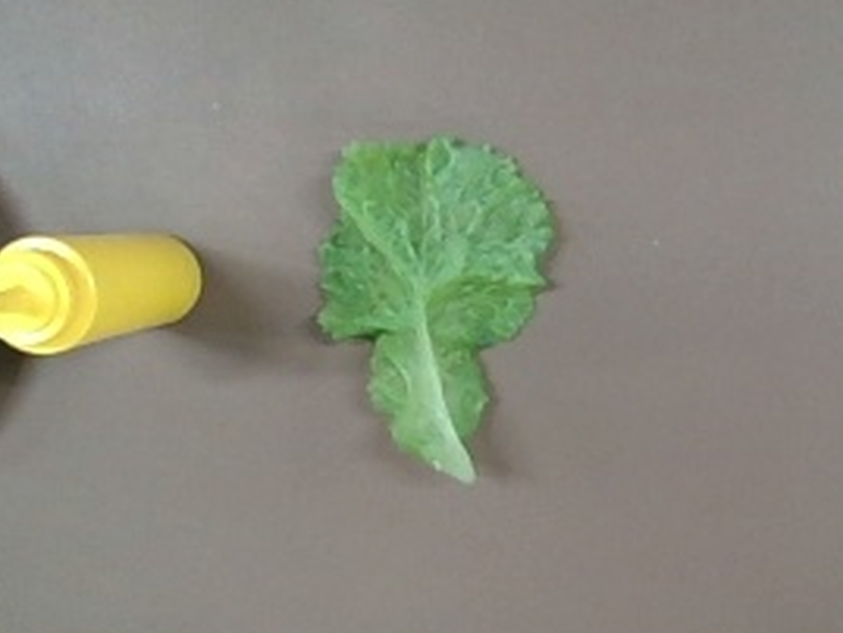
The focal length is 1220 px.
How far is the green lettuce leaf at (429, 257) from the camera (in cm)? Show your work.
Real size ≈ 13.6 cm
Opposite edges: (375, 401), (471, 146)
Size in the image = √((471 - 375)² + (401 - 146)²) = 272 px
Distance from the camera = focal length · real size / size in the image = 1220 · 13.6 / 272 = 61.0 cm
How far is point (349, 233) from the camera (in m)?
0.609
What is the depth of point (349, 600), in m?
0.634
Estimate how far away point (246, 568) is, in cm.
63.6
